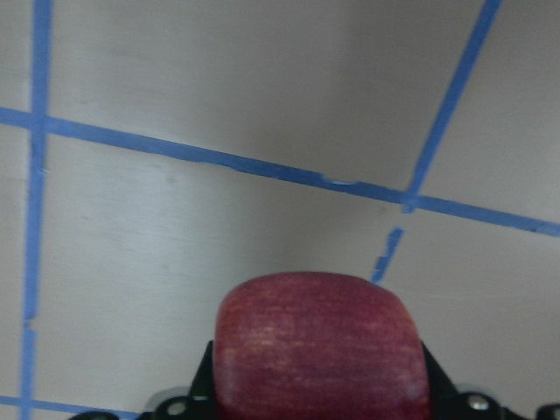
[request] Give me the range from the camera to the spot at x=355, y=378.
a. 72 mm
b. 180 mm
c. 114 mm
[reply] c. 114 mm
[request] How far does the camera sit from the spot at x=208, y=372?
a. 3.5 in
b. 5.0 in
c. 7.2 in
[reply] b. 5.0 in
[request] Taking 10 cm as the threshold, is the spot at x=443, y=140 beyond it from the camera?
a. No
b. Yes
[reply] b. Yes
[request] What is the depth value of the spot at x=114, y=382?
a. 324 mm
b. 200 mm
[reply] a. 324 mm
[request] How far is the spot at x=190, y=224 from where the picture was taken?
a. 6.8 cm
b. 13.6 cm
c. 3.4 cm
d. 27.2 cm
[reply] d. 27.2 cm
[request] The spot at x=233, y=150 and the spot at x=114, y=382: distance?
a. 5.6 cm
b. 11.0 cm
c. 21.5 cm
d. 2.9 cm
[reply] c. 21.5 cm
